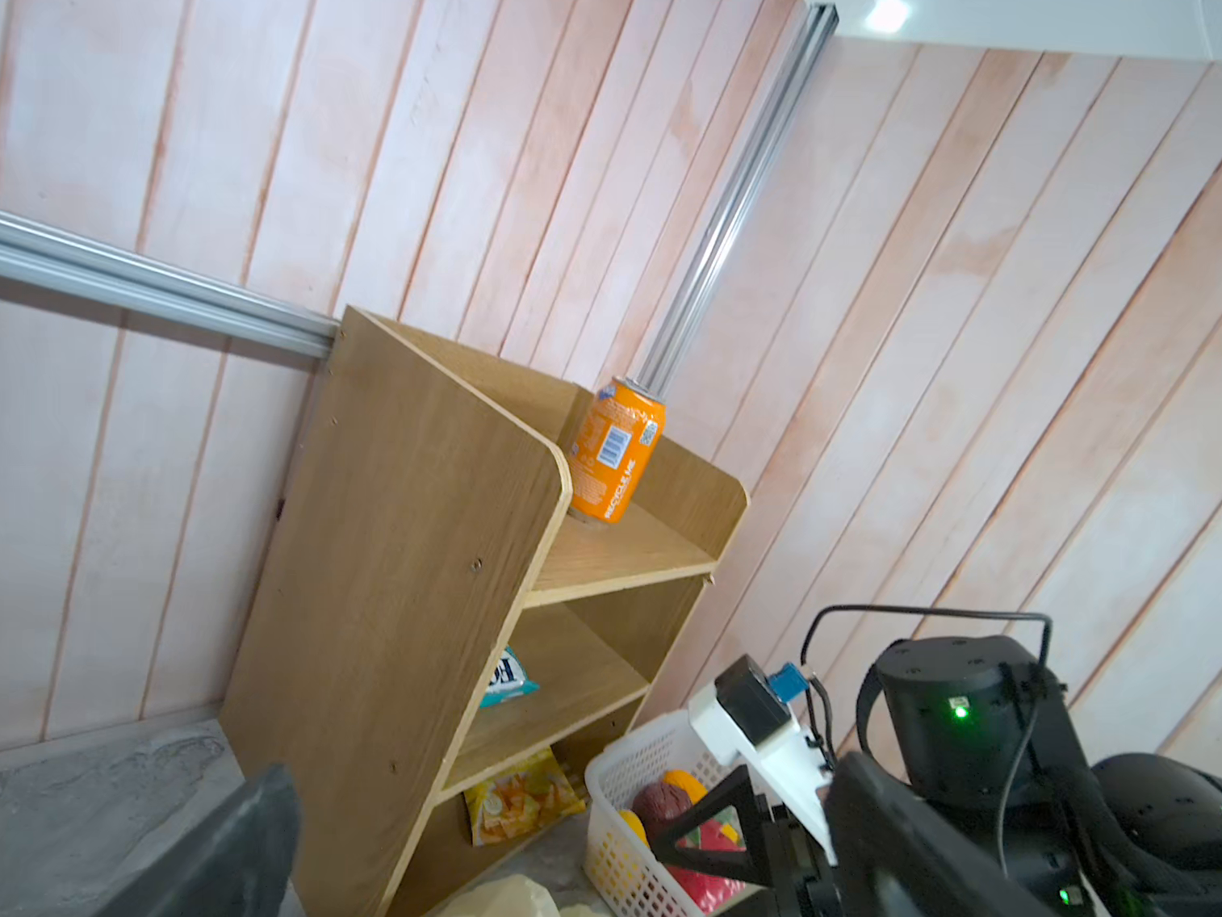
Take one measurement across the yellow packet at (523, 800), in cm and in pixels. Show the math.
True span ≈ 11.6 cm
Edges: (471, 828), (566, 778)
Apparent span = √((566 - 471)² + (828 - 778)²) = 107 px
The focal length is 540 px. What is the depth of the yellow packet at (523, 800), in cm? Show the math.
Distance from the camera = focal length × true span / apparent span = 540 × 11.6 / 107 = 58.5 cm
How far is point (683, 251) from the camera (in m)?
0.790
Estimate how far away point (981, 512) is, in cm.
61.2
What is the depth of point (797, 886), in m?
0.254
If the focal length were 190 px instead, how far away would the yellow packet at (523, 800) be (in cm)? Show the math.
Distance from the camera = focal length × true span / apparent span = 190 × 11.6 / 107 = 20.6 cm
